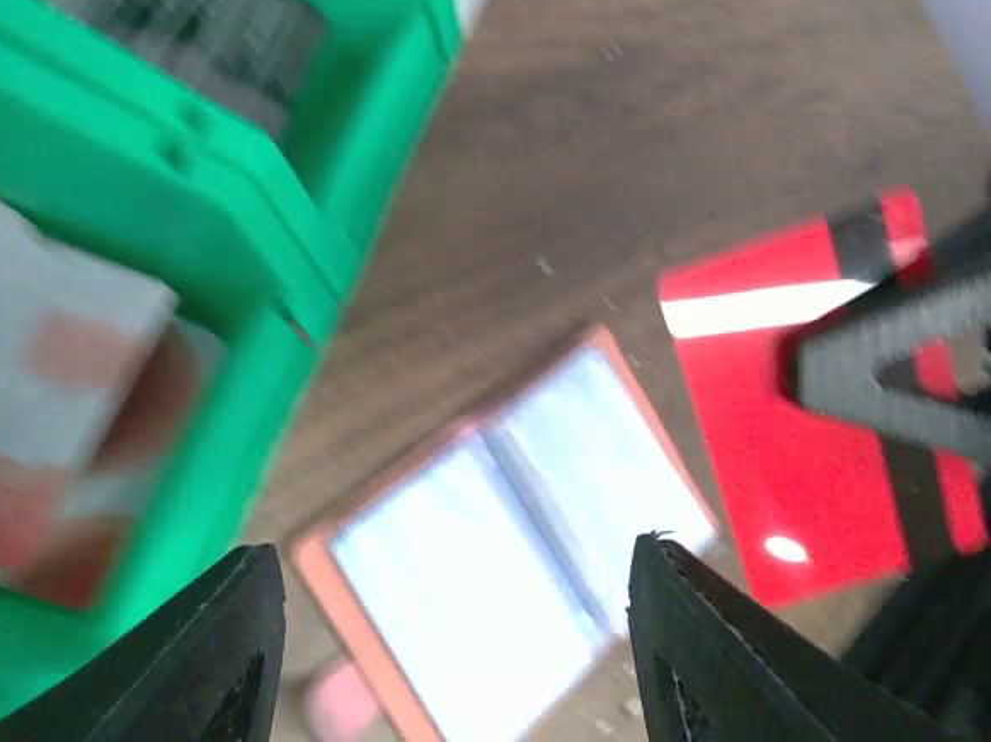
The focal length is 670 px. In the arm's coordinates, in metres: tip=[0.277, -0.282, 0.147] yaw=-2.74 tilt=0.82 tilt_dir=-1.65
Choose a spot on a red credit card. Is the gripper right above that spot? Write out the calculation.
Red credit card: pixel (833, 504)
Where the gripper would land: (266, 553)
Offset right in the picture ≈ 0.098 m
Offset up in the picture ≈ 0.011 m
Picture right, in the arm's axes = (cos(yaw), sin(yaw)) = (cos(-2.74), sin(-2.74)) = (-0.920, -0.391)
Picture up, in the arm's axes = (-sin(yaw), cos(yaw)) = (0.391, -0.920)
Move = offset right * picture right + offset up * picture up = 0.098 * (-0.920, -0.391) + 0.011 * (0.391, -0.920) = (-0.086, -0.048) m
Target = tip + move = (0.277, -0.282) + (-0.086, -0.048) = (0.191, -0.330) m
Length of the move = sqrt((-0.086)^2 + (-0.048)^2) = 0.098 m
Lined up (within 0.02 m)? 0.098 >= 0.02, so no
